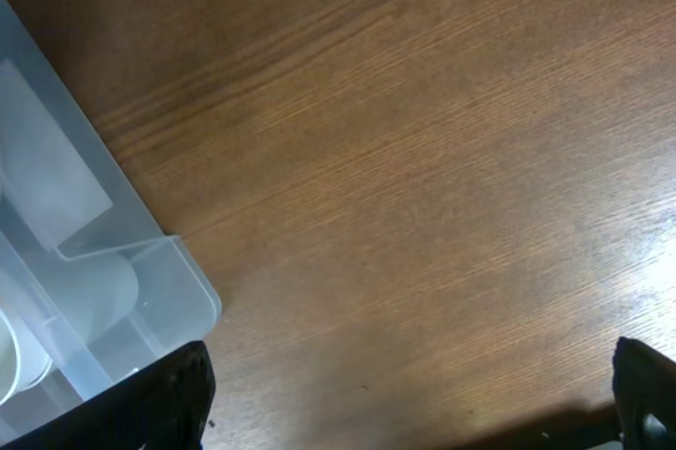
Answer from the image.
How far forward until the jaws are level with the container @ (62, 218)?

Approx. 221 mm

how far left or right do the fingers have to go to be in line with the container @ (62, 218)

Left: 258 mm

